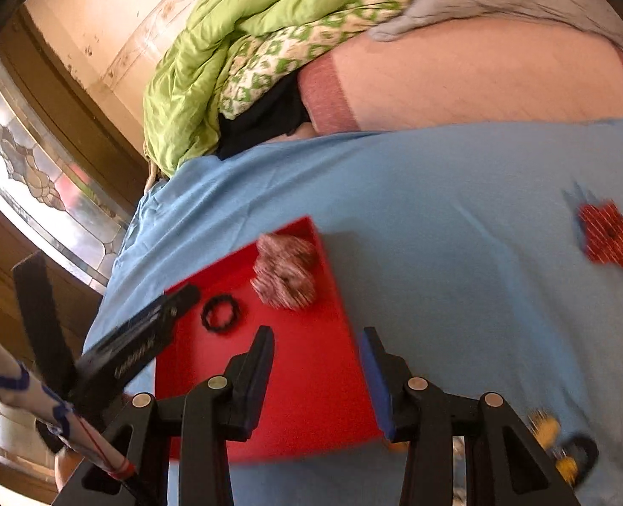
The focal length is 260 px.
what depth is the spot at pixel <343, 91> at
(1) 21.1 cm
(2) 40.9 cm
(2)
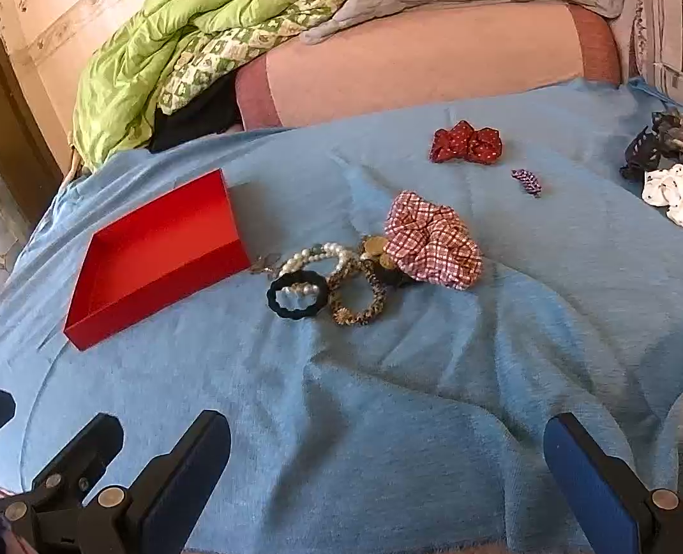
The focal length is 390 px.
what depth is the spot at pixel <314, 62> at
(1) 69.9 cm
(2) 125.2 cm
(1)
